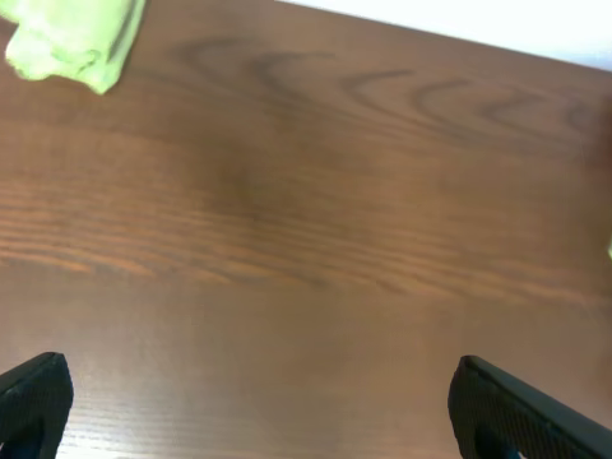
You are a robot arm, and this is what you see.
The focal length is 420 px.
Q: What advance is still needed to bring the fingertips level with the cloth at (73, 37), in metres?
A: Approx. 0.369m.
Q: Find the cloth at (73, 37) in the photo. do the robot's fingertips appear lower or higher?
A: In the photo, the robot's fingertips appear lower than the cloth at (73, 37).
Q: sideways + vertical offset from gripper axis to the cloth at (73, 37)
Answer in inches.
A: To center the cloth at (73, 37) on the tool axis, the gripper moves 7.0in to the left and 2.5in up.
